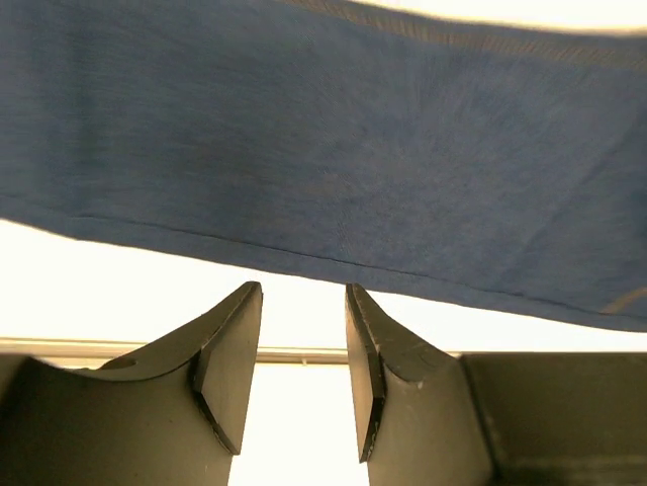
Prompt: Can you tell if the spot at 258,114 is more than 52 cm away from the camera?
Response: No

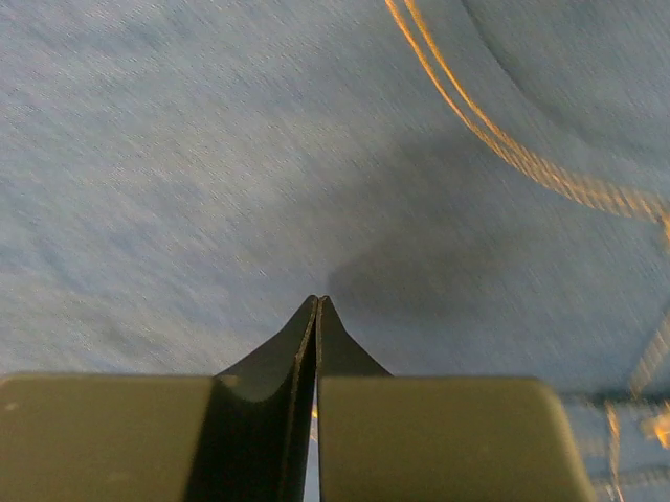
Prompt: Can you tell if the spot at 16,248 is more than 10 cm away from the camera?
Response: Yes

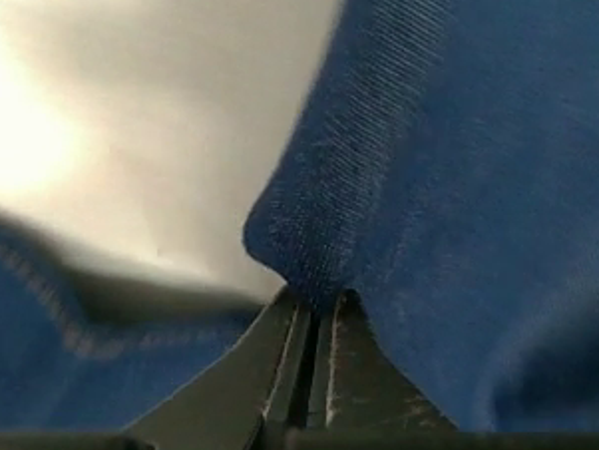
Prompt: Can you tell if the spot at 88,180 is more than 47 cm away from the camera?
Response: No

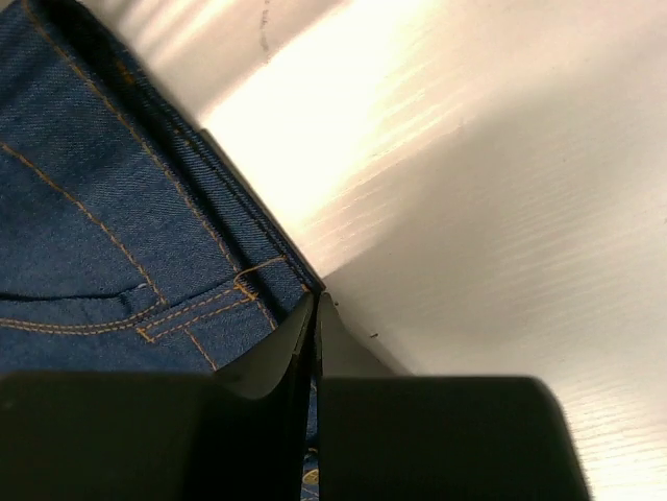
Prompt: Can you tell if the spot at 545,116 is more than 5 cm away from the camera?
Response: Yes

